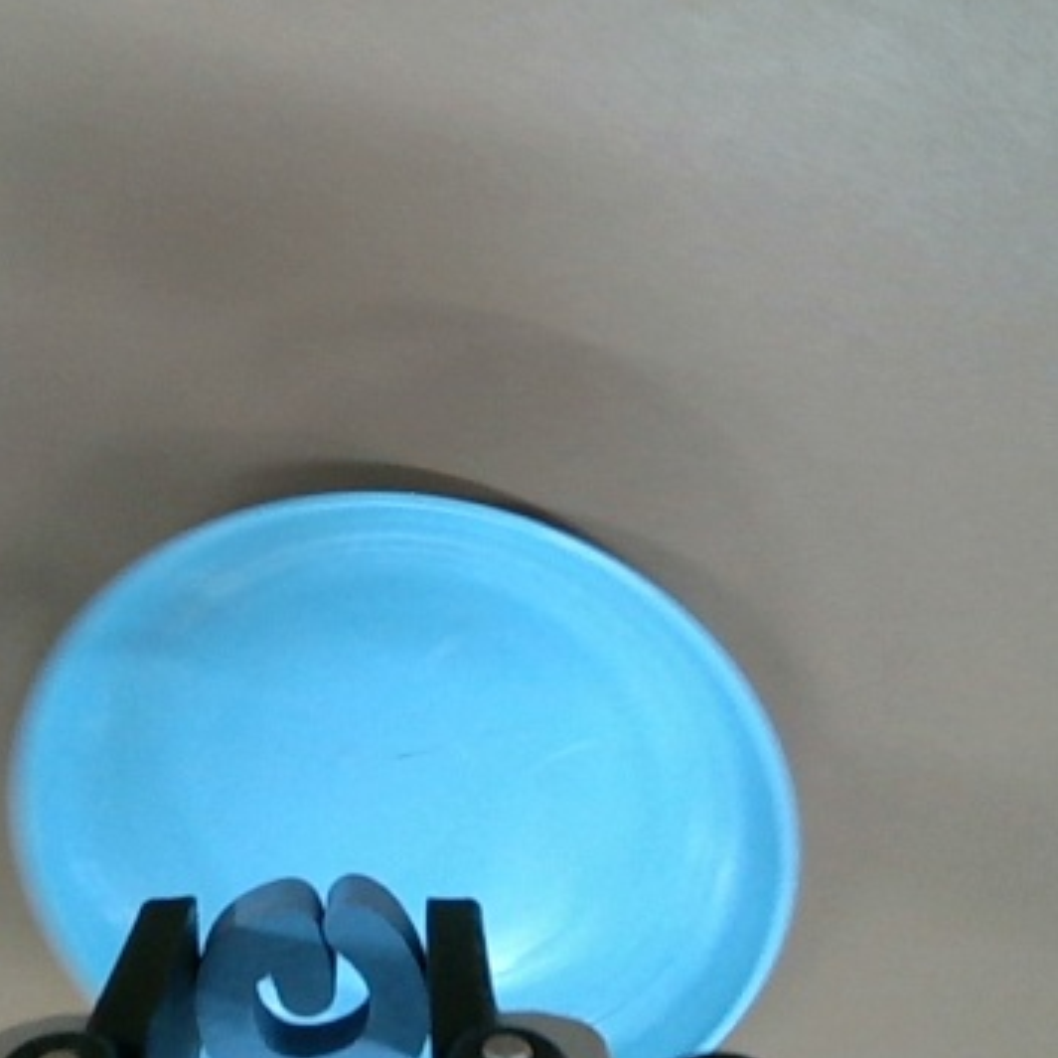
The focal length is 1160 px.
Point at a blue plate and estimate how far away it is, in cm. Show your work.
Location: (427, 695)
Edge pixels: (30, 703), (797, 835)
Size in the image = sqrt((797 - 30)**2 + (835 - 703)**2) = 778 px
True size ~ 18.9 cm
Depth = focal length * true size / size in the image = 1160 * 18.9 / 778 = 28.2 cm
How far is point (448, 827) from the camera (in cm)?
30.6
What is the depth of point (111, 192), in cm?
26.7
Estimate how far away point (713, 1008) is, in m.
0.295
